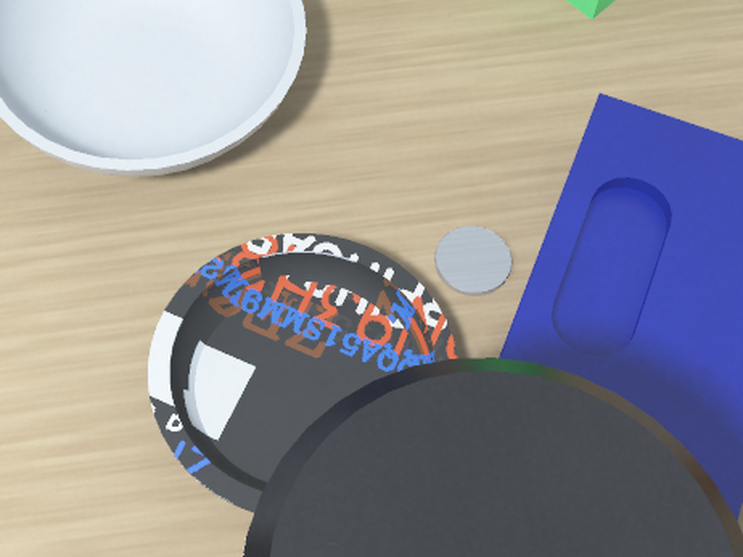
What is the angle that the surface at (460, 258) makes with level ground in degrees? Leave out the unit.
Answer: 0
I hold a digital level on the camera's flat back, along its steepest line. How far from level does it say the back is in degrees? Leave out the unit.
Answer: 28
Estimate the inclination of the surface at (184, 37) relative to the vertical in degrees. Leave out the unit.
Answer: 90
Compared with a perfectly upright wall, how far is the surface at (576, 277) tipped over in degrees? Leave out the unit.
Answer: 90
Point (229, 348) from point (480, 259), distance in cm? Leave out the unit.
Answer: 7
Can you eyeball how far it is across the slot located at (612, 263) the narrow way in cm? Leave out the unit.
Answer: 2
